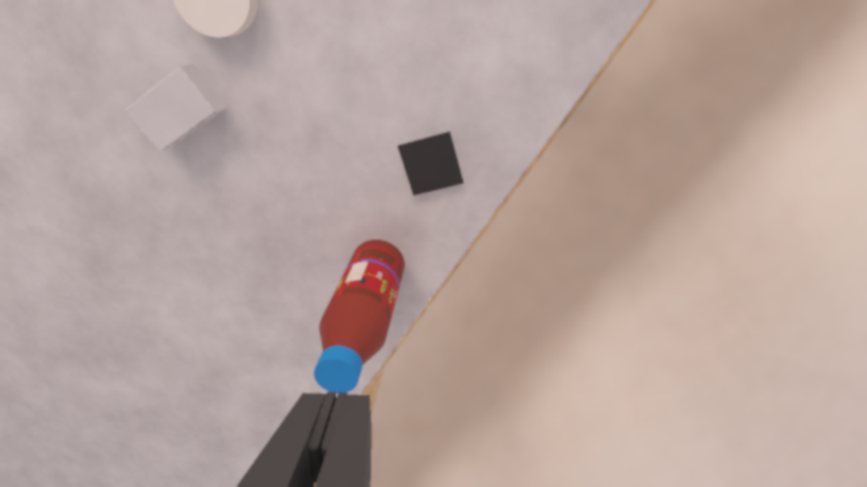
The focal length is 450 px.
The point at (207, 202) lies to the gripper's left.
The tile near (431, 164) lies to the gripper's right.
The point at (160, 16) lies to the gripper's left.
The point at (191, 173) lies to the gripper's left.
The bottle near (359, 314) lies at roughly 13 inches from the camera.
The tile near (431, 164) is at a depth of 15 inches.
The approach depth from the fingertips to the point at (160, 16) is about 12 inches.
